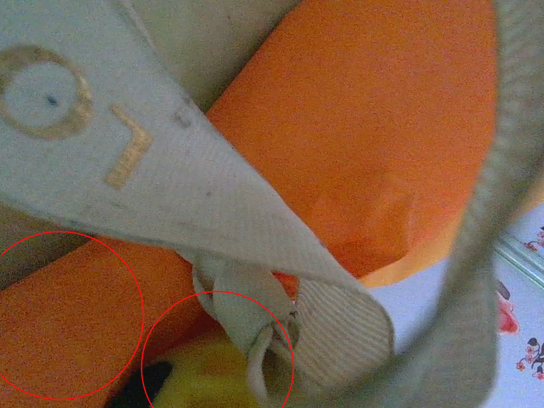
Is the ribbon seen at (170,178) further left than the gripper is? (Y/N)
Y.

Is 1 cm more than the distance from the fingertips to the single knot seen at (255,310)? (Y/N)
N.

